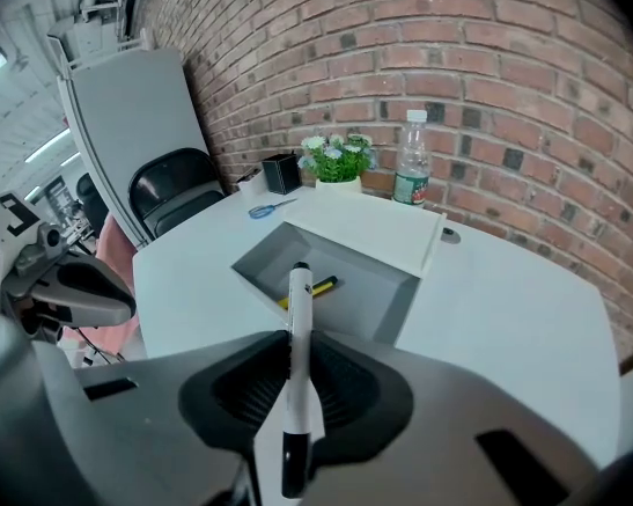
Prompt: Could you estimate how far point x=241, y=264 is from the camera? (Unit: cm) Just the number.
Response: 26.2

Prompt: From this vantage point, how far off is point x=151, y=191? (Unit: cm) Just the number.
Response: 53.9

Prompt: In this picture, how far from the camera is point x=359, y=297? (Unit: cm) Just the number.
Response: 24.7

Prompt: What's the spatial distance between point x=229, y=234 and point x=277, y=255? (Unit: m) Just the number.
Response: 0.200

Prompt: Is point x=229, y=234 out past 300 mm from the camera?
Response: yes

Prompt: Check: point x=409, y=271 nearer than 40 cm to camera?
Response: yes

